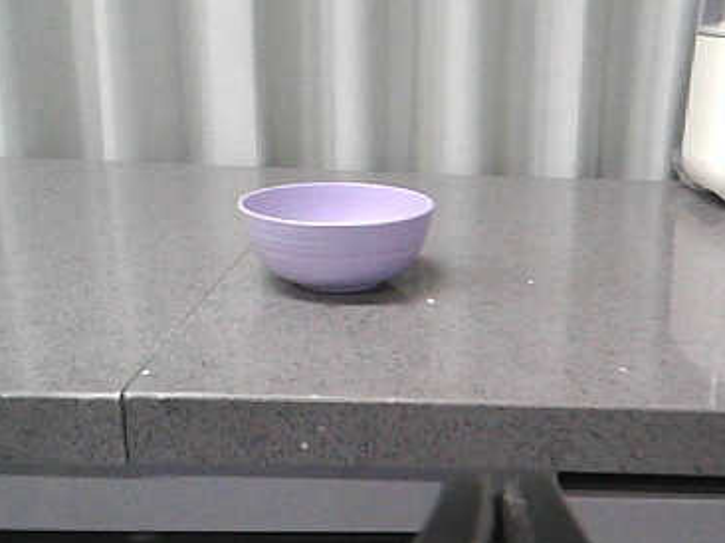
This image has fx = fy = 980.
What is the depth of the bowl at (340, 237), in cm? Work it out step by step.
Physical span ≈ 11.5 cm
Edge pixels: (250, 237), (424, 237)
Apparent span = 424 − 250 = 174 px
Depth = focal length × physical span ÷ apparent span = 980 × 11.5 ÷ 174 = 64.8 cm
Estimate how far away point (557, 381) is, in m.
0.547
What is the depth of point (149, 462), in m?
0.530
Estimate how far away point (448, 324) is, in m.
0.633
